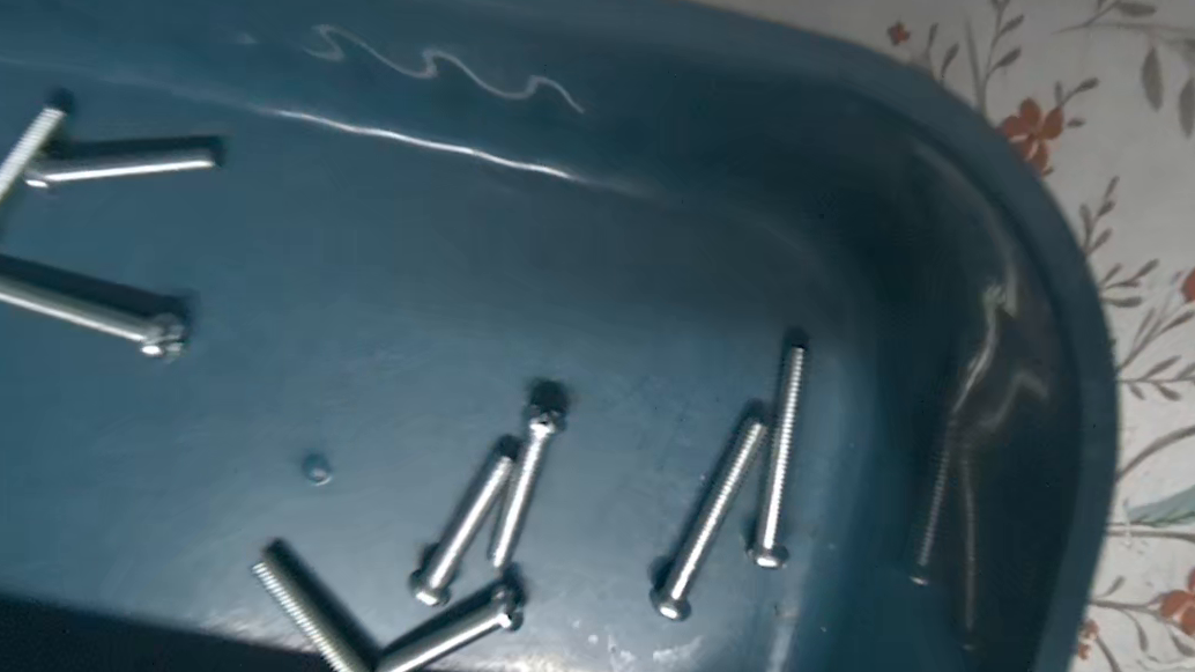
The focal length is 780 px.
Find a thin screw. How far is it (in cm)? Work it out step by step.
Position in the image: (670, 598)
Edge pixels: (664, 616), (762, 421)
Size in the image = √((762 - 664)² + (616 - 421)²) = 218 px
True size ≈ 4.4 cm
Distance from the camera = focal length · true size / size in the image = 780 · 4.4 / 218 = 15.7 cm
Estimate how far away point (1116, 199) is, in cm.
16.2
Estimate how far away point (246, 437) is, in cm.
16.2
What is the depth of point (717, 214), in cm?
15.6
